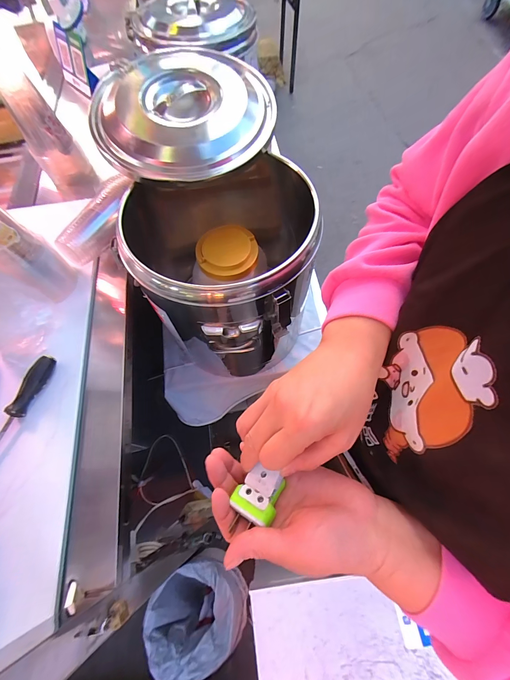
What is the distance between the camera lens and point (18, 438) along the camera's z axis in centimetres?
42.5

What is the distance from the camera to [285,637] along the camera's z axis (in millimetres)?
594

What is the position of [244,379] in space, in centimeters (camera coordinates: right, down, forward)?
(-2.5, 9.5, 71.3)

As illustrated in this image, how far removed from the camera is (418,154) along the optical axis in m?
0.285

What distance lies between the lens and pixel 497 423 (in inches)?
7.06

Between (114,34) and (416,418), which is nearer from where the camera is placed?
(416,418)

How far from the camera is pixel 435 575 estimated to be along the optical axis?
220mm

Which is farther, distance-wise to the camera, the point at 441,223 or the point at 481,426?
the point at 441,223

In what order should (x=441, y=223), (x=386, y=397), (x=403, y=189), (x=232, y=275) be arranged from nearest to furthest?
(x=441, y=223) < (x=386, y=397) < (x=403, y=189) < (x=232, y=275)

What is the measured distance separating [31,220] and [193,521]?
2.940 ft

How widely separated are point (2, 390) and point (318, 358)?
1.677 ft

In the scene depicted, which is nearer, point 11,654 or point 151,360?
point 11,654

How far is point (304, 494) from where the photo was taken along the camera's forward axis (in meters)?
0.265

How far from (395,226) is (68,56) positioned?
103.8 cm

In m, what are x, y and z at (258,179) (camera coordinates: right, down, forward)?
(0.008, -0.350, 0.645)

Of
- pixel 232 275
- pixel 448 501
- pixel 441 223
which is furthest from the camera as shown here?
pixel 232 275

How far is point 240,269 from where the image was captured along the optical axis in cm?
55.7

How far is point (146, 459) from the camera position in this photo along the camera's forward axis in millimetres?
1140

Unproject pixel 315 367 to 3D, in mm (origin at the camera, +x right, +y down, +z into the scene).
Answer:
(51, 23, 252)

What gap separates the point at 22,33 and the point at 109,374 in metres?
1.739

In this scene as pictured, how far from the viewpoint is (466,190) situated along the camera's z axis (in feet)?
0.686

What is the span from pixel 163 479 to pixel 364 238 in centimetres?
112.8

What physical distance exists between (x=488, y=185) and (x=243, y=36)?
89.3 cm
